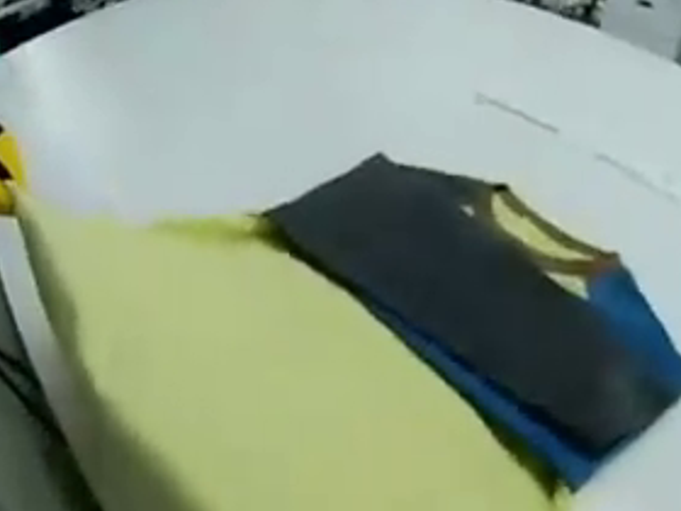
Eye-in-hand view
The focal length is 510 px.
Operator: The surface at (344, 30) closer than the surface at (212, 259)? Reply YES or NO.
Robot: NO
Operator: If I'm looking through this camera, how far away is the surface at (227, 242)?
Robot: Somewhere near 0.375 m.
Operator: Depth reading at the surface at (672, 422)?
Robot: Its depth is about 0.268 m.
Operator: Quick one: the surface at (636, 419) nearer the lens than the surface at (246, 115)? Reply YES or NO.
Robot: YES
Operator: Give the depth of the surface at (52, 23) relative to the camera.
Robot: Depth: 3.925 m.
